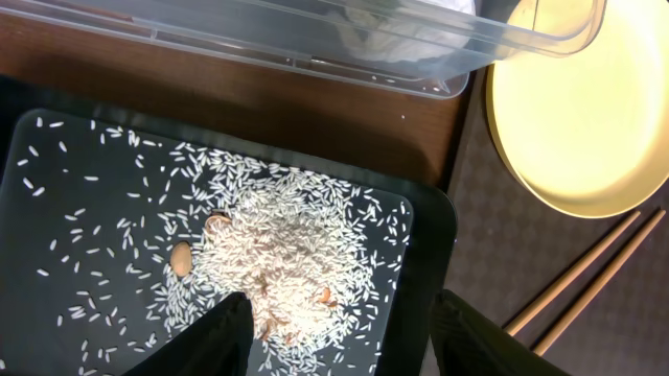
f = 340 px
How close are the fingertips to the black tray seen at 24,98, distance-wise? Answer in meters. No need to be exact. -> I estimate 0.20 meters.
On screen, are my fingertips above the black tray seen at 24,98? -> No.
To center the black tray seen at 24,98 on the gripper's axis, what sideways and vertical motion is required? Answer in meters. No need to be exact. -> Move 0.16 meters left and 0.04 meters up.
